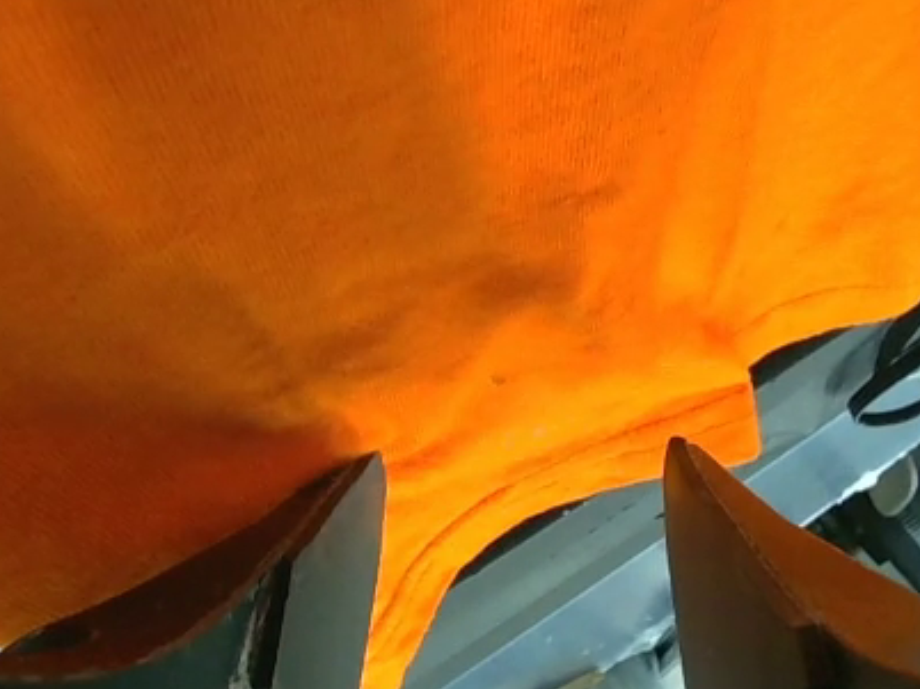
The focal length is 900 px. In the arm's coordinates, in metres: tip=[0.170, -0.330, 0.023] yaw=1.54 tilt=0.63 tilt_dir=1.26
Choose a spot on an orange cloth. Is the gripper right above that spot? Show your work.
Orange cloth: at (248, 140)
Going straight down, the gripper lands at: (487, 415)
Offset right in the image ≈ -0.020 m
Offset up in the image ≈ 0.075 m
Image right, in the arm's axes = (cos(yaw), sin(yaw)) = (cos(1.54), sin(1.54)) = (0.031, 1.000)
Image up, in the arm's axes = (-sin(yaw), cos(yaw)) = (-1.000, 0.031)
Move = offset right × image right + offset up × image up = -0.020 × (0.031, 1.000) + 0.075 × (-1.000, 0.031) = (-0.076, -0.018) m
Target = tip + move = (0.170, -0.330) + (-0.076, -0.018) = (0.094, -0.348) m
Distance to move = √((-0.076)² + (-0.018)²) = 0.078 m
Lined up (within 0.02 m)? 0.078 ≥ 0.02, so no
